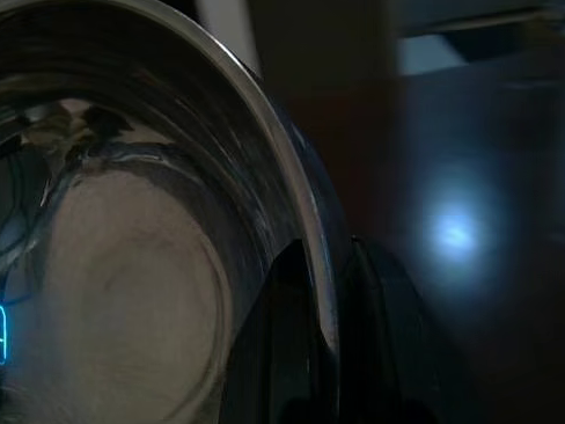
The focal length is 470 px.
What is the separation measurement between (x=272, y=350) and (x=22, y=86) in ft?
0.404

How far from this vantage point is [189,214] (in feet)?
0.433

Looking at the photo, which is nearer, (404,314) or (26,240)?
(404,314)

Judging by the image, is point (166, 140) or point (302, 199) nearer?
point (302, 199)

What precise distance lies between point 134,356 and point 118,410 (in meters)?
0.017

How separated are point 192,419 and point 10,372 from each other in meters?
0.074

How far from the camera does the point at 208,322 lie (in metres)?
0.127

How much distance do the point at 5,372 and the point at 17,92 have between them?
3.66 inches

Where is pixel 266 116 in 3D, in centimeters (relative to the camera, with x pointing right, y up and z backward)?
(-0.3, 1.7, -8.4)

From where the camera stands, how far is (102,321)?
0.139 m

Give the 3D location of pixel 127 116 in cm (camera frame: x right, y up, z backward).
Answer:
(-4.6, 2.9, -13.8)

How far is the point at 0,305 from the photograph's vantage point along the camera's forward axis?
0.529 feet

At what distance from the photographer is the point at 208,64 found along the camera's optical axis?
97mm

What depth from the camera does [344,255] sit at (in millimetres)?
85

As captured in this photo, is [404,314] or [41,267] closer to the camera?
[404,314]

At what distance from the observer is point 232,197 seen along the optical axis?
12.5 centimetres

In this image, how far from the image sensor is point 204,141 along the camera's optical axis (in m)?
0.125

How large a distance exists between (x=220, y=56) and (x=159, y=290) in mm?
73

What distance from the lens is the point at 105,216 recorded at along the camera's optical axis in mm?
150

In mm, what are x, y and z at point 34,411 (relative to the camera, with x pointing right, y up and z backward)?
(-80, -65, -152)

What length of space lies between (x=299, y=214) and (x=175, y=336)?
6.6 centimetres
